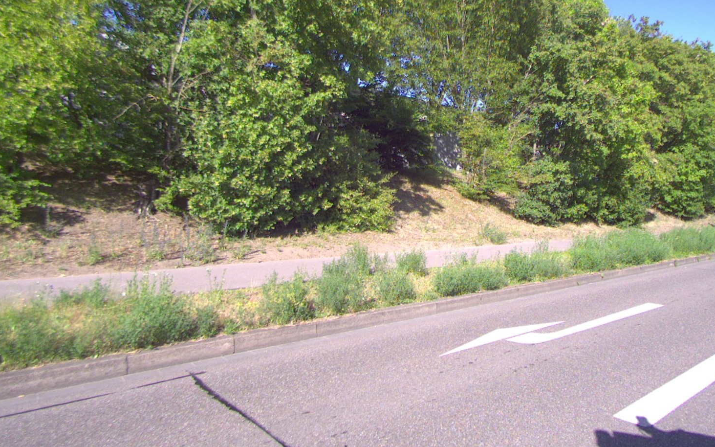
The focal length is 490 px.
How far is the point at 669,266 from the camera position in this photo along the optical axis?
11.8 m

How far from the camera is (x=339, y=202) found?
40.9 feet

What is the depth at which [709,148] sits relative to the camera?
25381 mm

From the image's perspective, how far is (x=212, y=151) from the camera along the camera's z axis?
10.1m

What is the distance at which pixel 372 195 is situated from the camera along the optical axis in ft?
43.8

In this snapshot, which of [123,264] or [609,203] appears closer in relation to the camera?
[123,264]

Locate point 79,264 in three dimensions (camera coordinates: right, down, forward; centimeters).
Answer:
(-450, 64, 821)

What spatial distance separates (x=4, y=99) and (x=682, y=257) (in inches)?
605

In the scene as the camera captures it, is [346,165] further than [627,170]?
No

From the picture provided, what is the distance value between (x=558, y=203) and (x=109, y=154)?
1456 cm

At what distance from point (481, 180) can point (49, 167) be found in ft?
45.1

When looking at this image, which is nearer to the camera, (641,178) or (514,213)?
(514,213)

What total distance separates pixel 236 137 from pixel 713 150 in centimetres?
2702

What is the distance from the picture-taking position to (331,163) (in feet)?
43.3

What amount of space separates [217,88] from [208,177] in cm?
203

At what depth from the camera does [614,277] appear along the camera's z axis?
1028 cm

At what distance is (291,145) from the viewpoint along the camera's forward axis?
10.6 metres

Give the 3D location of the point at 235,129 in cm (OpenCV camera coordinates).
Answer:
(-252, -189, 1021)

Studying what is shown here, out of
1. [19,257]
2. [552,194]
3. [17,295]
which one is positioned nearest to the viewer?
[17,295]

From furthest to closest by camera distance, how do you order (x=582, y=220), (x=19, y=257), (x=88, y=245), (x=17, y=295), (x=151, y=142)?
(x=582, y=220) → (x=151, y=142) → (x=88, y=245) → (x=19, y=257) → (x=17, y=295)

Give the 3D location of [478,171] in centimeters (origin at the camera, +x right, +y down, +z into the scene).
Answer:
(472, -194, 1858)

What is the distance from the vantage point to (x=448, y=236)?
45.7ft

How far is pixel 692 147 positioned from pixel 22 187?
2980 cm
